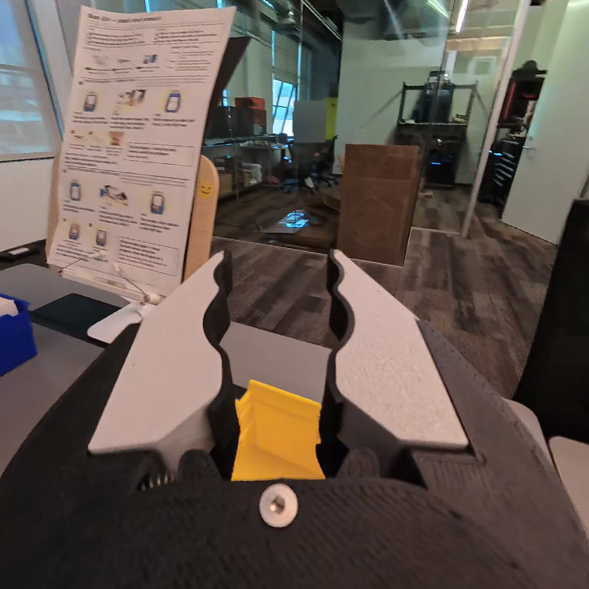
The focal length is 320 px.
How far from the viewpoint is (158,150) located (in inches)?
18.37

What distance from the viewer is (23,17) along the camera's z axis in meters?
2.478

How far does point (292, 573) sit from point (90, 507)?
0.035 m

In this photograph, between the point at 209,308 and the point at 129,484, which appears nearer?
the point at 129,484

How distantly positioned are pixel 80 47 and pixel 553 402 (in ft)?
3.414

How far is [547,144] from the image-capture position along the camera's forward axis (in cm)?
351.5

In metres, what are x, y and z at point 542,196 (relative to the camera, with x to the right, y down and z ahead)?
(2.714, -1.088, 3.612)

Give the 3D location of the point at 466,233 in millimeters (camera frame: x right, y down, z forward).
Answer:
(1860, -678, 3576)

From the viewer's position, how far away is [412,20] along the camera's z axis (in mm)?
4714

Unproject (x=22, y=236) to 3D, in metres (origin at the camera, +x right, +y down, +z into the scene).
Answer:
(-2.435, -0.524, 2.765)

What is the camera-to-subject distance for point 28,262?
2622 millimetres

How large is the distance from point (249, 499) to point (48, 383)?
0.600 m

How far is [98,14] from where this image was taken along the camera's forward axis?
503mm

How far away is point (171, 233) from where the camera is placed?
0.470 metres

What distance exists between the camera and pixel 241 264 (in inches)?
107.48

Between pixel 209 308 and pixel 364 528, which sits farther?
pixel 209 308

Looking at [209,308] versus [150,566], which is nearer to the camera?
[150,566]

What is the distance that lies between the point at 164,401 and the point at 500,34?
495.3 centimetres

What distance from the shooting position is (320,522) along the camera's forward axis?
5.0cm

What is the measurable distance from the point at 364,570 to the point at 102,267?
0.582 m
